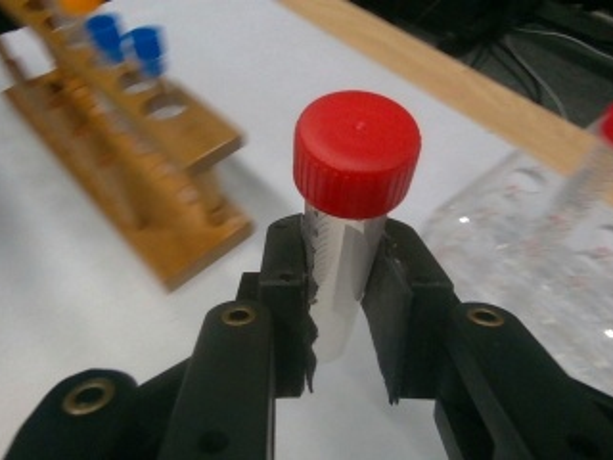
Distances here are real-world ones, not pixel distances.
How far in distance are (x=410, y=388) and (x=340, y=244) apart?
31 millimetres

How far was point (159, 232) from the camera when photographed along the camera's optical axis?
10.10 inches

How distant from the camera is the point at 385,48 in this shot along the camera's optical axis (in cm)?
45.7

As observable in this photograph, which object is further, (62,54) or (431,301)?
(62,54)

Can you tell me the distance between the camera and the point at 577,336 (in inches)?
6.69

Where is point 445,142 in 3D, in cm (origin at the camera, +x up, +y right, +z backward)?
(7.1, 11.2, -33.9)

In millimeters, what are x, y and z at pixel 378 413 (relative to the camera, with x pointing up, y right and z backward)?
(-94, 37, -214)

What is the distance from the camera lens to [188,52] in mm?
401

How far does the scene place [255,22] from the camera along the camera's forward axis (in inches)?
17.33

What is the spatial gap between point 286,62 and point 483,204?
0.264m

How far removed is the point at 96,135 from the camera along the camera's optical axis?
0.307m

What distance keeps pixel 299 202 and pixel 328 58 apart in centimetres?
18.5

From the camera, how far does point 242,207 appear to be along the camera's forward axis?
29.0 cm

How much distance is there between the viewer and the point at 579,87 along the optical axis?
4.823ft

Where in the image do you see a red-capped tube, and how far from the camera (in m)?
(347, 215), 0.065 m

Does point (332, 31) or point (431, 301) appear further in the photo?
point (332, 31)

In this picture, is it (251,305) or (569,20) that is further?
(569,20)

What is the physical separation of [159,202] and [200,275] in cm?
5.7
